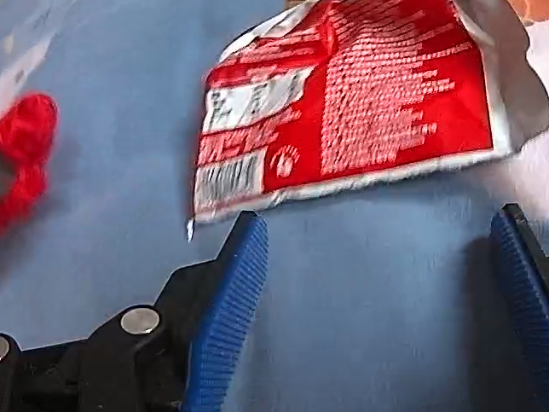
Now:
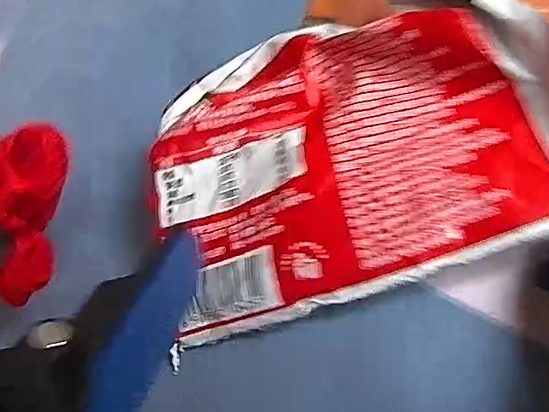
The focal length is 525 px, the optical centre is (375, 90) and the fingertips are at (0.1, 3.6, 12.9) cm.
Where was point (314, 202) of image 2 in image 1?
[302, 120]
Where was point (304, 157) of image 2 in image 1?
[306, 87]
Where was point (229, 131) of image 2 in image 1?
[264, 66]
